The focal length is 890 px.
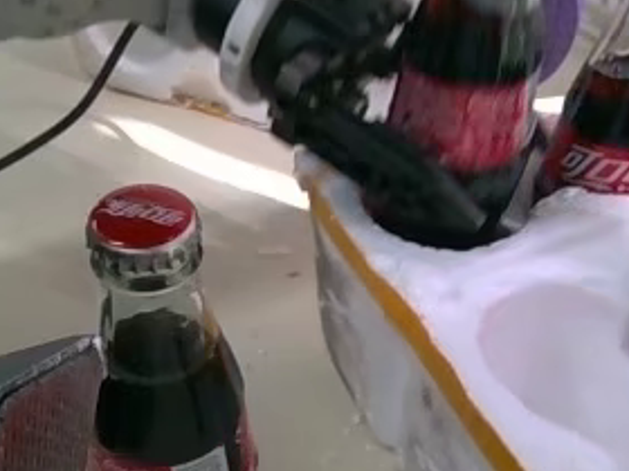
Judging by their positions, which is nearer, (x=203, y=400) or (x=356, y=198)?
(x=203, y=400)

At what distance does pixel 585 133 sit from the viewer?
1.160 feet

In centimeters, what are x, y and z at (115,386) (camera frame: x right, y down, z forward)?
(-5.5, 4.2, 24.2)

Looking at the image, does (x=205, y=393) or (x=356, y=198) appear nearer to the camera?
(x=205, y=393)

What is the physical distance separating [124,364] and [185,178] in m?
0.30

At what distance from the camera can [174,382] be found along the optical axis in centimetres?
24.1

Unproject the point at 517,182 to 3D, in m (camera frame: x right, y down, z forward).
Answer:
(0.078, -0.020, 0.348)

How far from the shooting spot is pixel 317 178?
1.171ft

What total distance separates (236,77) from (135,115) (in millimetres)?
257

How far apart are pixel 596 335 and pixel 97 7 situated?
224 millimetres

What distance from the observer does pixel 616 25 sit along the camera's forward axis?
1.109 ft

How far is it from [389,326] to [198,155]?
265 mm

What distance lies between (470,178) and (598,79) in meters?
0.07

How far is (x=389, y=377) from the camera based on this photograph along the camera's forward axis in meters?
0.33

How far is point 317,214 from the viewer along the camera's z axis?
35.7 cm

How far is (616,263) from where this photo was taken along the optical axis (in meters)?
0.33

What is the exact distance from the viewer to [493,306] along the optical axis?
0.31 metres

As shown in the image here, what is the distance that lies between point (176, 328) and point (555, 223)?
6.71 inches

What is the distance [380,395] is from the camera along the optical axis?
0.35m

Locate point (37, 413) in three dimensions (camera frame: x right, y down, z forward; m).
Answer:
(-0.025, 0.016, 0.079)
